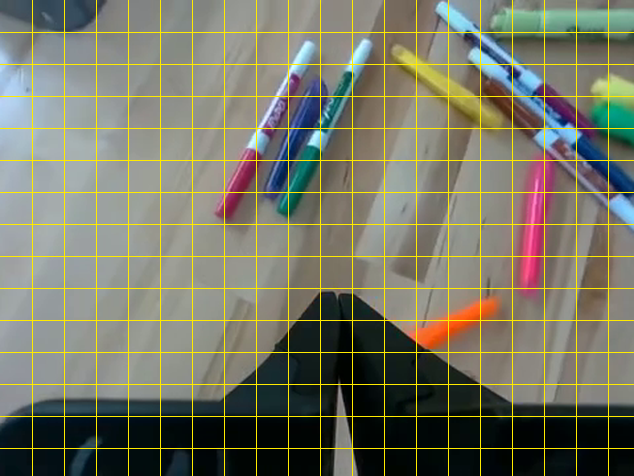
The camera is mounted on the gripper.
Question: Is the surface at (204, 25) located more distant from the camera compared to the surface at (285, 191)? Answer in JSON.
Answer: {"value": true}

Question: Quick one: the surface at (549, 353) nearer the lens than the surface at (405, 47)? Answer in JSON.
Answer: {"value": true}

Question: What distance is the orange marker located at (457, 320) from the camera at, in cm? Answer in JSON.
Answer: {"value_cm": 24.4}

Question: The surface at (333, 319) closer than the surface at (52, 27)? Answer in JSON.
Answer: {"value": true}

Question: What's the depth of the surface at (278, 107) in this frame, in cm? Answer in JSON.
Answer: {"value_cm": 27.6}

